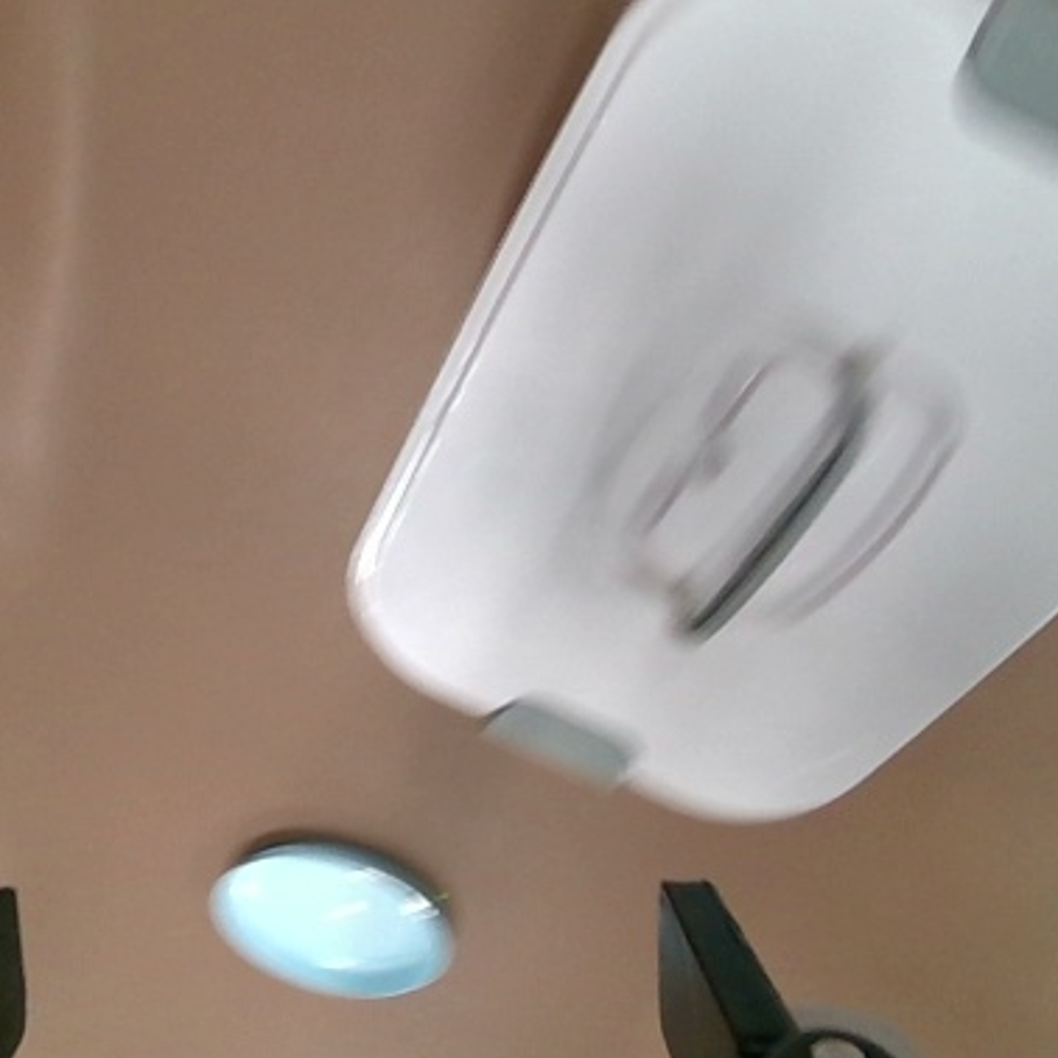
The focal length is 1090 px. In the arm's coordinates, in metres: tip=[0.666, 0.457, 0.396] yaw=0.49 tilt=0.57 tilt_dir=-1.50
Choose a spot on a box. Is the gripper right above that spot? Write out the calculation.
Box: at (829, 370)
Spot straight below the gripper: (551, 271)
Offset right in the image ≈ 0.092 m
Offset up in the image ≈ -0.027 m
Image right, in the arm's axes = (cos(yaw), sin(yaw)) = (cos(0.49), sin(0.49)) = (0.882, 0.471)
Image up, in the arm's axes = (-sin(yaw), cos(yaw)) = (-0.471, 0.882)
Move = offset right × image right + offset up × image up = 0.092 × (0.882, 0.471) + (-0.027) × (-0.471, 0.882) = (0.094, 0.020) m
New position = tip + move = (0.666, 0.457) + (0.094, 0.020) = (0.760, 0.477) m
Length of the move = √(0.094² + 0.020²) = 0.096 m
Lined up (within 0.02 m)? 0.096 ≥ 0.02, so no
